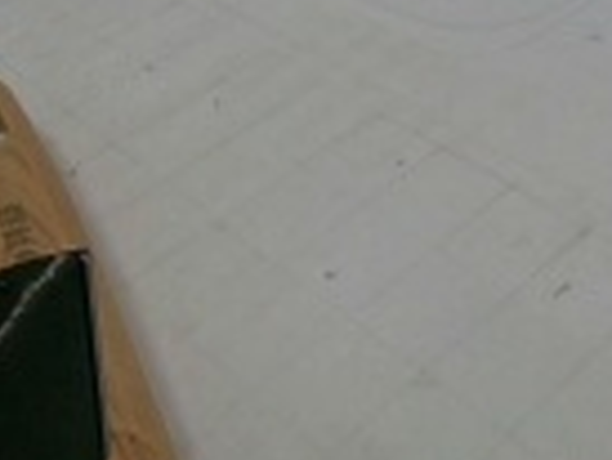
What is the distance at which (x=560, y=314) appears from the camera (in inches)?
6.88

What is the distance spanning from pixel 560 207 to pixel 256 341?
67 millimetres

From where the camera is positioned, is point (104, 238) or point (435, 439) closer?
point (435, 439)

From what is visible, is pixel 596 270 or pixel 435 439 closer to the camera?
pixel 435 439

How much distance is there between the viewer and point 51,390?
89 millimetres

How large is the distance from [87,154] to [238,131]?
3.5 cm

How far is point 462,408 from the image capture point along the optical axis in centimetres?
16.3

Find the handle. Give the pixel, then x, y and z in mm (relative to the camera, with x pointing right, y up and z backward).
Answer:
[20,207], at (-53, 4, -184)

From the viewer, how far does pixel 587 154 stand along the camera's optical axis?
0.206m

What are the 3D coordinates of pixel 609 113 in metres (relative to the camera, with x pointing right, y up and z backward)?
(0.068, 0.026, -0.214)

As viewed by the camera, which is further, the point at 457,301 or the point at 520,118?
the point at 520,118

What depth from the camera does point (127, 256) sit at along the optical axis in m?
0.200

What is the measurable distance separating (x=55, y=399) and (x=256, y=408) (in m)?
0.082

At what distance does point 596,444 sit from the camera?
15.5 centimetres

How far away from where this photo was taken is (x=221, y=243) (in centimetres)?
19.9

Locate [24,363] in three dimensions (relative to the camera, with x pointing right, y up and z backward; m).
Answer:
(-0.024, -0.012, -0.084)

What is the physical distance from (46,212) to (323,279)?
0.175 feet

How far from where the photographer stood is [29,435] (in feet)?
0.275
